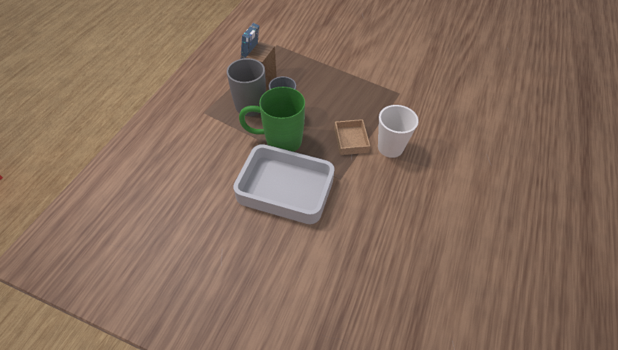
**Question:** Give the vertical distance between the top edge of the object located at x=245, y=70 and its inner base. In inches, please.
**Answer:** 3.3 inches

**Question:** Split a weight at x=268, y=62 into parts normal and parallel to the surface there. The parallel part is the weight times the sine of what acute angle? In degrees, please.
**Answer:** 90 degrees

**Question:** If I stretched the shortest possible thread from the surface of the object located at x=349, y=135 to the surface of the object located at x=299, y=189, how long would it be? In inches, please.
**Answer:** 1.8 inches

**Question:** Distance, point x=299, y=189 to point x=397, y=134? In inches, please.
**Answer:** 7.3 inches

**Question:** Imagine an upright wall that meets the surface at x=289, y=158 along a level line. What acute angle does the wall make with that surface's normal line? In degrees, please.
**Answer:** 89 degrees

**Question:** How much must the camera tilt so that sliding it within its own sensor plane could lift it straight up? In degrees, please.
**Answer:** 54 degrees

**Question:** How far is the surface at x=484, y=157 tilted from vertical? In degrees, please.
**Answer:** 90 degrees

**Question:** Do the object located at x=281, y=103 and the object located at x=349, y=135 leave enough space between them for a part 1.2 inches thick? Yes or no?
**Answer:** yes

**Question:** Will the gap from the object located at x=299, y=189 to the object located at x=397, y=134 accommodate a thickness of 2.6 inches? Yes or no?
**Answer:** yes

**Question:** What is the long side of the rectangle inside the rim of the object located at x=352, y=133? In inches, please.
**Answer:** 2.4 inches

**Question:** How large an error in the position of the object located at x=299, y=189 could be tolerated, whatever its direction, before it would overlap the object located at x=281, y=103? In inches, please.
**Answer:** 0.3 inches

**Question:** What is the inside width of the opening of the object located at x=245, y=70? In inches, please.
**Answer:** 2.5 inches

